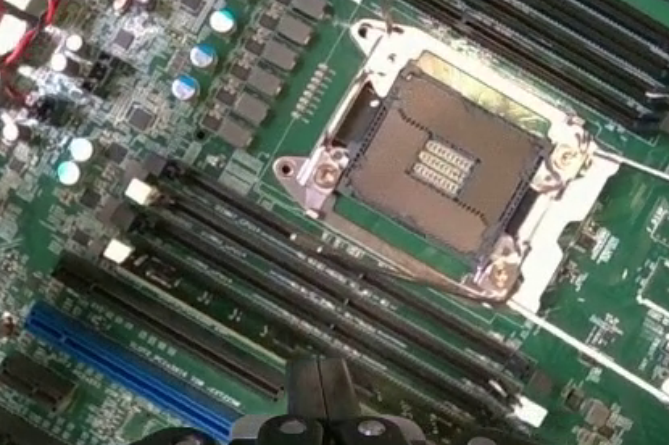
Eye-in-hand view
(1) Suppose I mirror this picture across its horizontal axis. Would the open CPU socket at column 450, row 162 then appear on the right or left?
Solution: Right
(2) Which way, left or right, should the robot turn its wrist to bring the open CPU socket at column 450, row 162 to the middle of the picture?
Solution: Right
